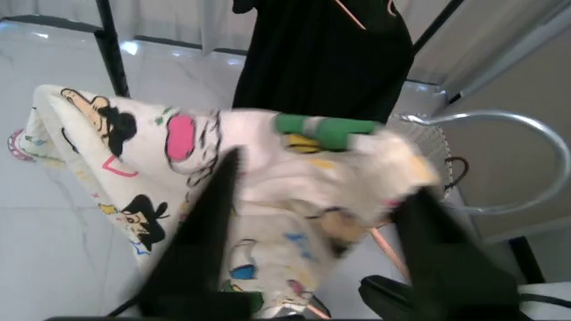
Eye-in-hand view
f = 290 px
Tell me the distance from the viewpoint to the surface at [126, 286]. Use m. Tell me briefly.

Approximately 1.00 m.

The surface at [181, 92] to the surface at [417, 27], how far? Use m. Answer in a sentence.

My estimate is 1.33 m.

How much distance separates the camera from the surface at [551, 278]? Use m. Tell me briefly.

Approximately 1.33 m.

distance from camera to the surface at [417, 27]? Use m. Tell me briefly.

Somewhere near 1.60 m.

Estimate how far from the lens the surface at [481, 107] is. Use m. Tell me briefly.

Roughly 1.61 m.

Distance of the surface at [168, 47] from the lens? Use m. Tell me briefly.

Around 1.51 m.

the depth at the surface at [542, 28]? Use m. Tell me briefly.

1.44 m or so.

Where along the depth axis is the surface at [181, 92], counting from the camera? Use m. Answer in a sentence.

I'd estimate 1.43 m.

